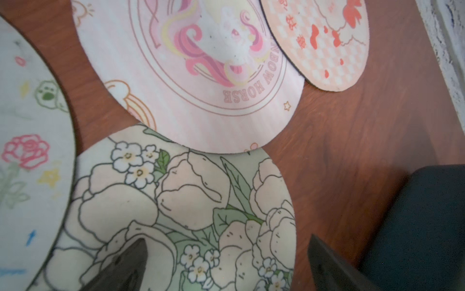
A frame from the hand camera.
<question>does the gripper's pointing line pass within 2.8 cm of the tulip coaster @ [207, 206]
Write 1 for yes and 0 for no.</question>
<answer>1</answer>
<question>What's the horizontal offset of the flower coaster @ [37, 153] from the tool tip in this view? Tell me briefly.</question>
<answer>Estimate: 9.1 cm left.</answer>
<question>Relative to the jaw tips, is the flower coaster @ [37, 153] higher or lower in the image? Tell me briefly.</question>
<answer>The flower coaster @ [37, 153] is higher in the image.</answer>
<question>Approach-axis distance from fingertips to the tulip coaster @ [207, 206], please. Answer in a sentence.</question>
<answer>I'd say 2.0 cm.</answer>
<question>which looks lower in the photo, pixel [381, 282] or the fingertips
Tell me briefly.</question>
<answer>Pixel [381, 282] is lower in the photo.</answer>
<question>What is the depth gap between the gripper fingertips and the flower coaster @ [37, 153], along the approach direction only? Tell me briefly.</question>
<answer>Roughly 0.6 cm ahead of the tips.</answer>
